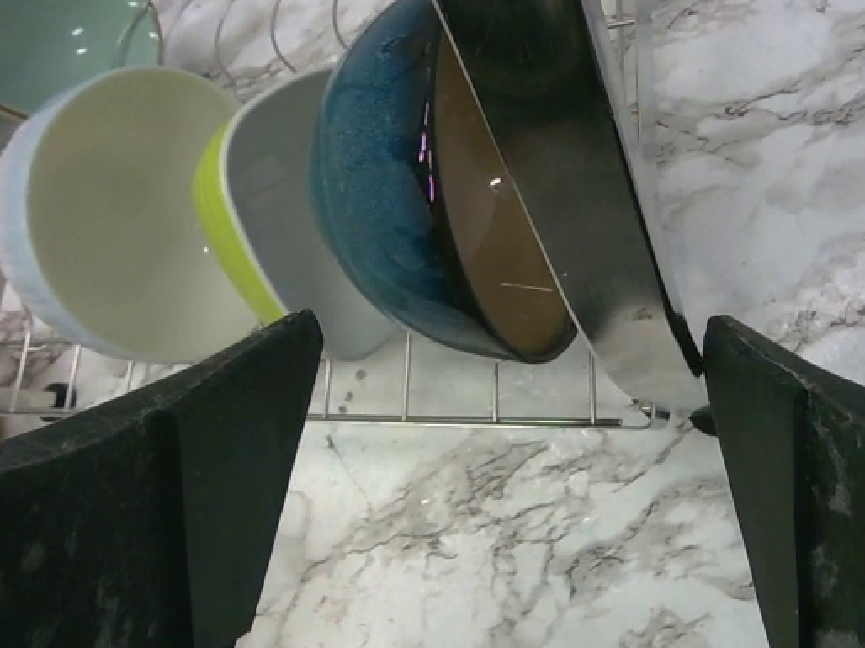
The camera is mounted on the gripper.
closer to fingertips, the teal bowl seen at 73,15 vs the cream bowl seen at 98,243: The cream bowl.
